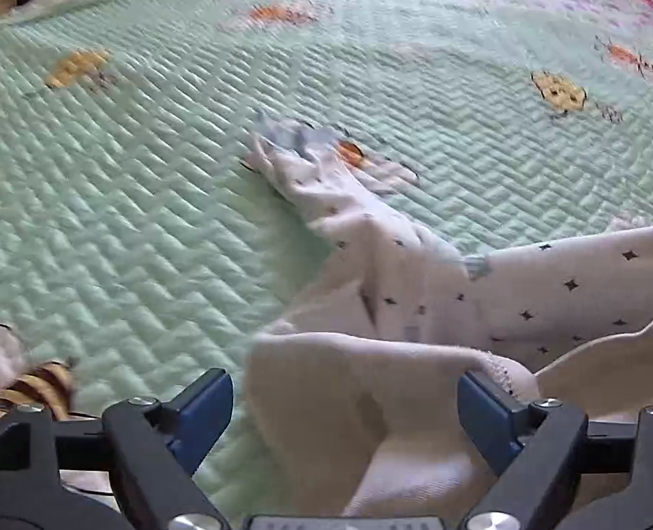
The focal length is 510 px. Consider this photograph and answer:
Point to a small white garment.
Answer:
[538, 291]

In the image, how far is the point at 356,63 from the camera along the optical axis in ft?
1.81

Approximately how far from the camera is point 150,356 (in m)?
0.26

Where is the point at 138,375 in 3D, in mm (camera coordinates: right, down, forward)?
(-100, 58, 252)

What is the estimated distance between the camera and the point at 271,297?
0.967 ft

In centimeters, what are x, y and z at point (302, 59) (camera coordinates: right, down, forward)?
(-2.9, -23.4, 55.0)

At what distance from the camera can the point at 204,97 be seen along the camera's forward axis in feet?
1.56

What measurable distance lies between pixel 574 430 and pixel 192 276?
10.11 inches

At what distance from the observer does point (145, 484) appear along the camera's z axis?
70 millimetres

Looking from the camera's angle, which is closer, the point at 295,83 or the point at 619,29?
the point at 295,83

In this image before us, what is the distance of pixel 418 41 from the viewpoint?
2.018 feet

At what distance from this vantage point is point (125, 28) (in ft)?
2.08

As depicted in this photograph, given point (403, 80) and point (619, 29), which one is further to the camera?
point (619, 29)

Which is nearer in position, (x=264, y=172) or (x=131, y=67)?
(x=264, y=172)

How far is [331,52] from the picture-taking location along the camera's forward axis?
1.862ft

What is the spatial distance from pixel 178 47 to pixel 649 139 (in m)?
0.57

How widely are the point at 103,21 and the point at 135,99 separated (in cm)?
32.6

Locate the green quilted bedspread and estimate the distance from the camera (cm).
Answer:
(66,196), 35.9 cm

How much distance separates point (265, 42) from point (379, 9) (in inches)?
9.74
